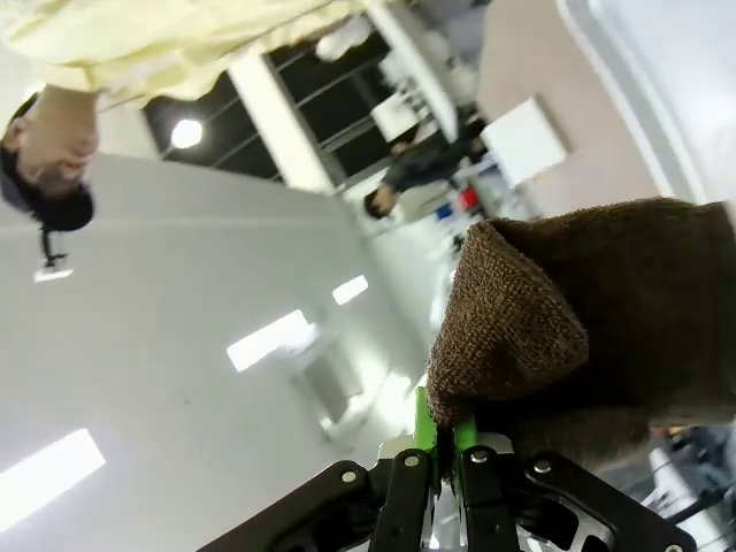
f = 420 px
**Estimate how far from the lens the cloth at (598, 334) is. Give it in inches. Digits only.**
5

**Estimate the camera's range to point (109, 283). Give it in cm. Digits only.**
184

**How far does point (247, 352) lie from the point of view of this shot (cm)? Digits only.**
262

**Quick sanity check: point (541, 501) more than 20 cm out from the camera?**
no

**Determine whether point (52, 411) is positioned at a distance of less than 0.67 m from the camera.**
no

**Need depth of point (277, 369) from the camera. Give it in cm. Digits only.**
282

